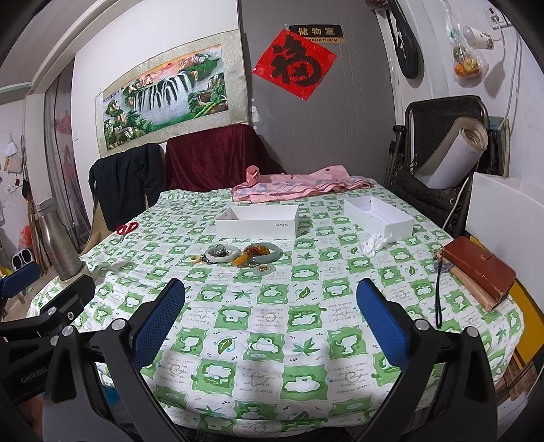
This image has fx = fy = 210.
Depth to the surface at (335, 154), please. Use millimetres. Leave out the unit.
1004
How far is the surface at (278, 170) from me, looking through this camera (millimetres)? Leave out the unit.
1059
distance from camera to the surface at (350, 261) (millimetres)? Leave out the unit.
342
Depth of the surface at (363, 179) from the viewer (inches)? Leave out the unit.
30.7
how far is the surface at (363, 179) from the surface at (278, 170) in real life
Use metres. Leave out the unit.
0.450
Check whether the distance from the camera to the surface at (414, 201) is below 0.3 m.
no
